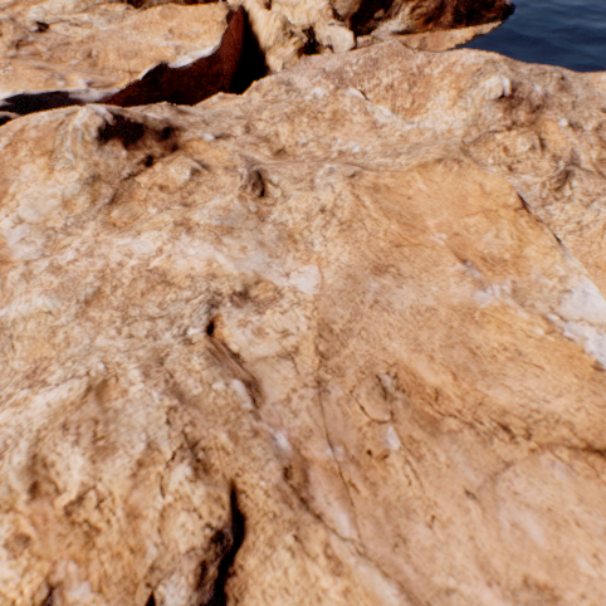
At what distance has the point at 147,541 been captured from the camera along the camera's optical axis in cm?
968

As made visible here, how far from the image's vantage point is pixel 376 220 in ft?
53.0

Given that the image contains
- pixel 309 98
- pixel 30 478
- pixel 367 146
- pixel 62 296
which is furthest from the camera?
pixel 309 98

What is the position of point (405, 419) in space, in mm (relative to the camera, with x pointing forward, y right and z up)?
(13211, 3100, -3534)

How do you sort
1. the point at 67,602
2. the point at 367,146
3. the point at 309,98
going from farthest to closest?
1. the point at 309,98
2. the point at 367,146
3. the point at 67,602

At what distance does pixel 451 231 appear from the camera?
53.3 ft

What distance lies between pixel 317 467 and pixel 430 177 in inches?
496

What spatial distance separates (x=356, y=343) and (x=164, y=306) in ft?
23.0

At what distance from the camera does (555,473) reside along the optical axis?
492 inches

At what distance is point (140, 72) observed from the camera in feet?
92.2

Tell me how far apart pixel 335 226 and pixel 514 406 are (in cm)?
861

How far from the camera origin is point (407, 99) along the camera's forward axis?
1225 inches

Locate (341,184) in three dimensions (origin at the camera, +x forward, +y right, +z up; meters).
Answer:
(17.42, 1.62, 5.24)

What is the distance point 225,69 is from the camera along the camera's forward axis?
3485cm

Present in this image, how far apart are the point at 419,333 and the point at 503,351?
2727mm

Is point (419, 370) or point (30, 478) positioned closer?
point (30, 478)

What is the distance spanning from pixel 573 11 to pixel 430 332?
6584 cm

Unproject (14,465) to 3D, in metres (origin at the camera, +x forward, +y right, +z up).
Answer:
(9.87, -7.28, -4.07)

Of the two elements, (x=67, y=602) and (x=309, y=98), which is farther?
(x=309, y=98)

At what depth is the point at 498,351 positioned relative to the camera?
47.2ft

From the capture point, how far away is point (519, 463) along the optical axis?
41.4 feet

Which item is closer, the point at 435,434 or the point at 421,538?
the point at 421,538

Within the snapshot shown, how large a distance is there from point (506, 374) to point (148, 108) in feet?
79.3
